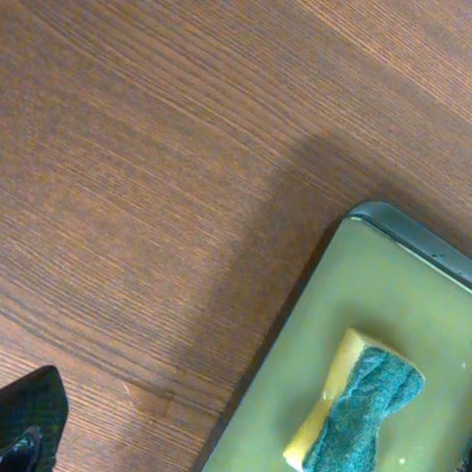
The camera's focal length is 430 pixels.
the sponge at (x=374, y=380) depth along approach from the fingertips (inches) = 5.1
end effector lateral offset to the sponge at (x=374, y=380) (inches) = right: 2.4
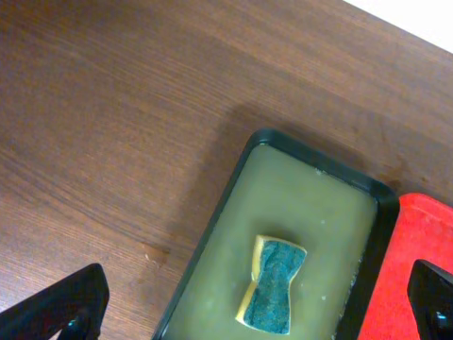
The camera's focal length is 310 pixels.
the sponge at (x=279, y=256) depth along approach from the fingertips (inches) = 7.2
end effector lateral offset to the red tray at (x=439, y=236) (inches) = right: 9.0
